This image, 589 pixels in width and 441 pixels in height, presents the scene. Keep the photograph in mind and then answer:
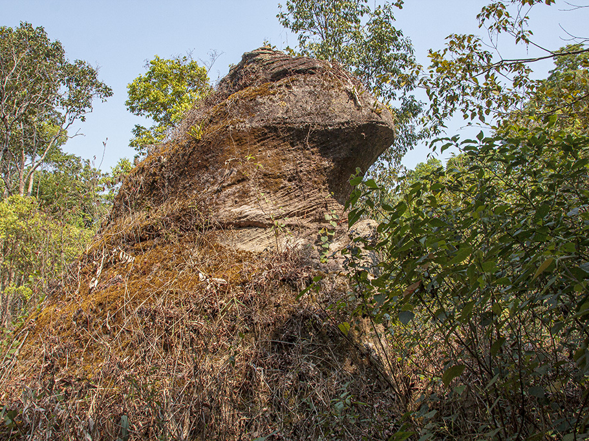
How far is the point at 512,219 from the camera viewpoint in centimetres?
195

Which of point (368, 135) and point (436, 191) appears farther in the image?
point (368, 135)

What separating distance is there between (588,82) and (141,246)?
5.57 meters

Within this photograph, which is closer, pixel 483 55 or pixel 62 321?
pixel 62 321

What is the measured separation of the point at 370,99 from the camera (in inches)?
225

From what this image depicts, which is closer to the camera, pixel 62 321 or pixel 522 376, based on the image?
pixel 522 376

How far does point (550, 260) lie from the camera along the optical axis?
1304 mm

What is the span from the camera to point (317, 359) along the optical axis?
3.64 meters

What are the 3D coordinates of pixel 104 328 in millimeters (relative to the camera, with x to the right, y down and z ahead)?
(-1989, 1129, 3833)

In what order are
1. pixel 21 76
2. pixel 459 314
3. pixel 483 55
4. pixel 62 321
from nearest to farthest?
pixel 459 314 < pixel 62 321 < pixel 483 55 < pixel 21 76

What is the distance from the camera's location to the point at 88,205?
916cm

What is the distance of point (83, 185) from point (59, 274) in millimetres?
5475

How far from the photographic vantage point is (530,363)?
6.51ft

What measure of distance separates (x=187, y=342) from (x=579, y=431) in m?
3.00

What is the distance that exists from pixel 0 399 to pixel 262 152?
3921 millimetres

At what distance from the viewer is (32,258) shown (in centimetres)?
1467

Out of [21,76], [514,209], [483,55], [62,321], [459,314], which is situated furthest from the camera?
[21,76]

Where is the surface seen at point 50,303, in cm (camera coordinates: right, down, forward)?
(-292, 99, 436)

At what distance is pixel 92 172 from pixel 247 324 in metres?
6.25

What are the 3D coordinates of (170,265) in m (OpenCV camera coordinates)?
(-1.52, 0.55, 4.50)

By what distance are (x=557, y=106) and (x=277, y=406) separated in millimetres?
4711

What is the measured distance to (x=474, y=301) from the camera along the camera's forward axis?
1473 millimetres

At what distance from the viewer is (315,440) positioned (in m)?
2.92
